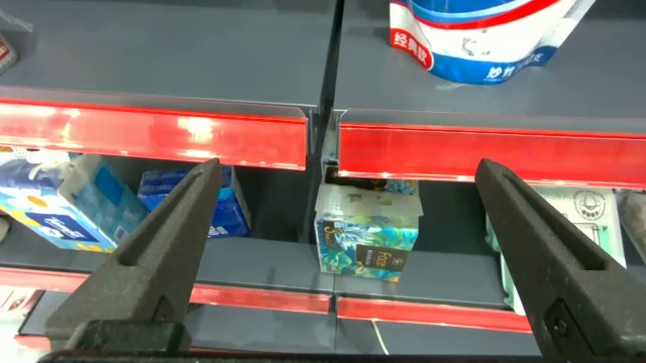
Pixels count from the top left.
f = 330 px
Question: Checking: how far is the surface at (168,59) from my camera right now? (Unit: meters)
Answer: 0.27 m

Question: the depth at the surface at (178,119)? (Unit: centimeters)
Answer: 24 cm

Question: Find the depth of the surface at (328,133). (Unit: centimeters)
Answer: 24 cm

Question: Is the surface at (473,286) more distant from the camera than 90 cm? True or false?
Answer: false

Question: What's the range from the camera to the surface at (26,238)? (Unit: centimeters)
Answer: 64 cm

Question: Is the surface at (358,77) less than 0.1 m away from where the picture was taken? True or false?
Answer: false

